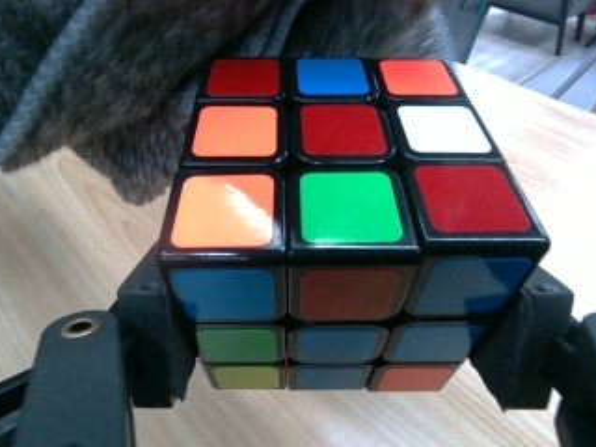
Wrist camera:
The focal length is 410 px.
The camera depth at pixel (215, 401) is seven inches.
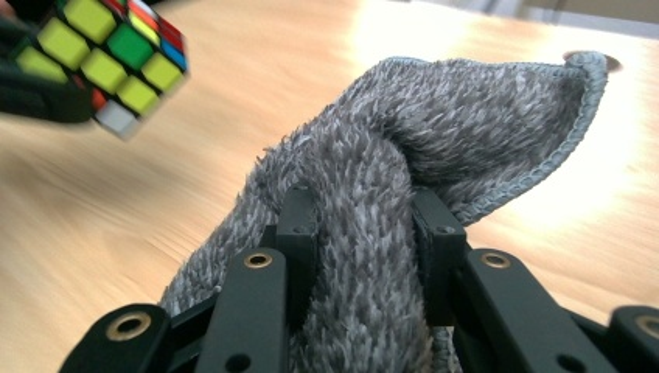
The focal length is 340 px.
The camera depth at pixel (400, 41) is fifteen inches.
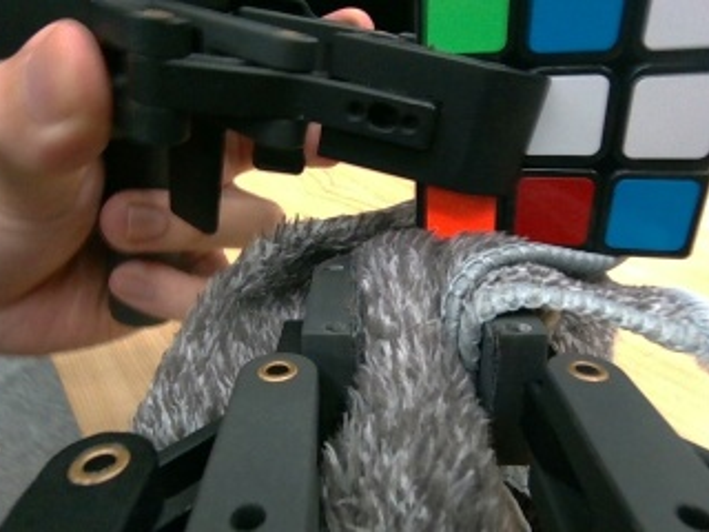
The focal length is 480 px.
The camera depth at pixel (43, 377) is forty-six inches.
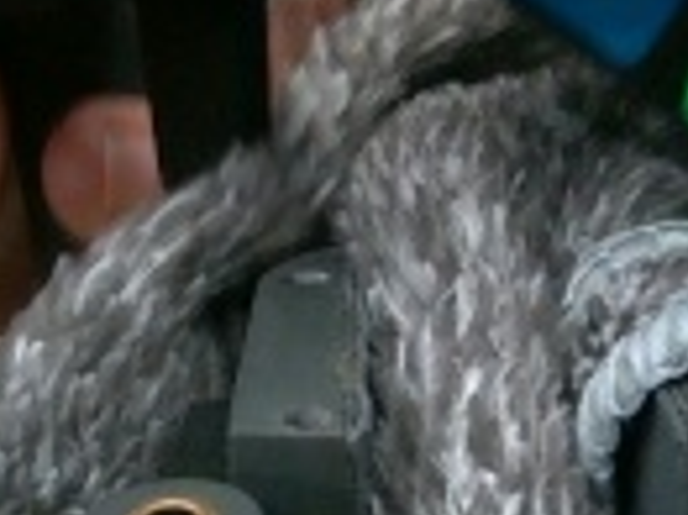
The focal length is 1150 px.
The camera depth at pixel (338, 155) is four inches.
